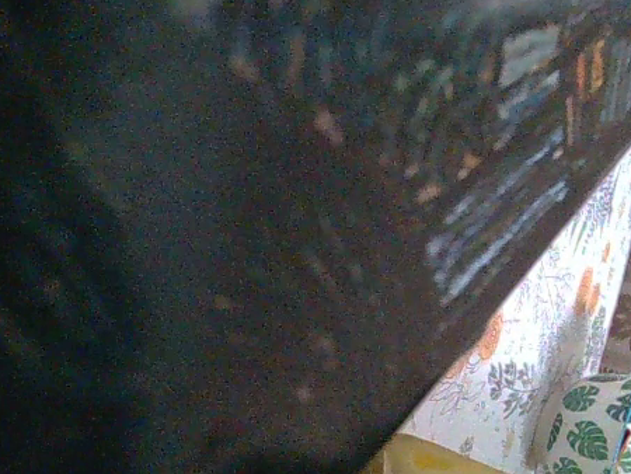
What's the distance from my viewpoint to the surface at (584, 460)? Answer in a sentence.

From where the picture was taken, the surface at (584, 460) is about 0.343 metres away.

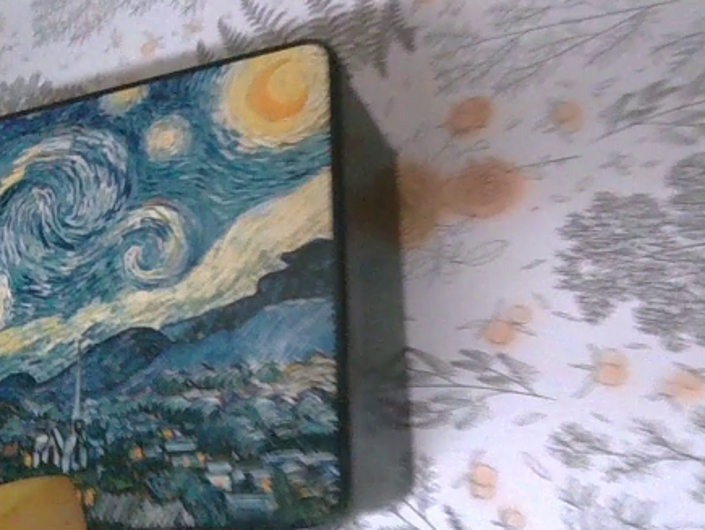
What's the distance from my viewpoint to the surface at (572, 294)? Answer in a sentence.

From where the picture was taken, the surface at (572, 294) is about 0.266 metres away.

